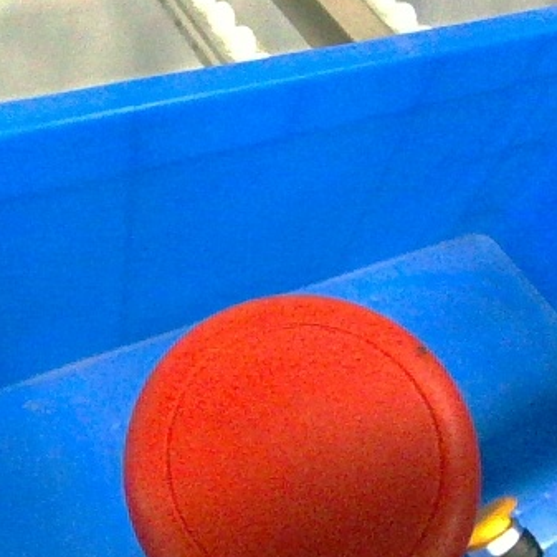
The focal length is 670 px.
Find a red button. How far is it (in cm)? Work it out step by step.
Position in the image: (303, 468)
Endpoints: (124, 472), (480, 472)
Apparent span = 480 - 124 = 356 px
Physical span: about 3.6 cm
Depth = focal length * physical span / apparent span = 670 * 3.6 / 356 = 6.8 cm
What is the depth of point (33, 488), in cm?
31.8
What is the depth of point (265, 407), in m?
0.07
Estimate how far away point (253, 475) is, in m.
0.07
